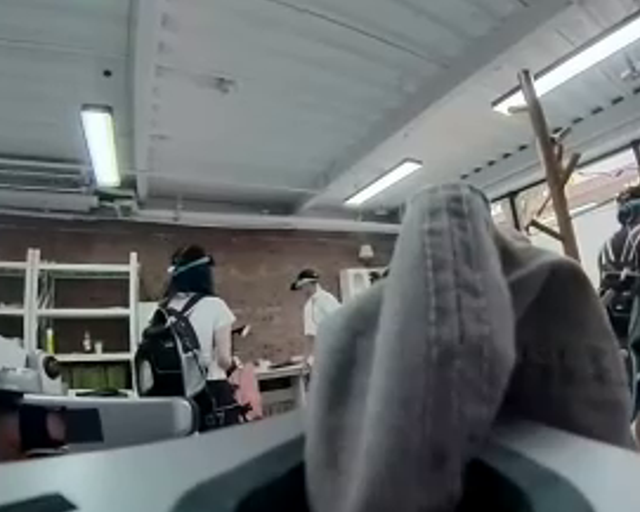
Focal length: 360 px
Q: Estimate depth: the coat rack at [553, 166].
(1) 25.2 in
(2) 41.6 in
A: (1)
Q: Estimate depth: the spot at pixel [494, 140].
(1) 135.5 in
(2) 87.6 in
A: (1)
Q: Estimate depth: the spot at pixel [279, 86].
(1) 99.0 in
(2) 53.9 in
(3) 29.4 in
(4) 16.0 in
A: (1)
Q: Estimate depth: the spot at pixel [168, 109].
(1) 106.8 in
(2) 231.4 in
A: (1)
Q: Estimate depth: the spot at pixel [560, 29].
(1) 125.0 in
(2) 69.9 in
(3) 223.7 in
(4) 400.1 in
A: (2)
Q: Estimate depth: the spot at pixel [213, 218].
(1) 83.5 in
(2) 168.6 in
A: (2)
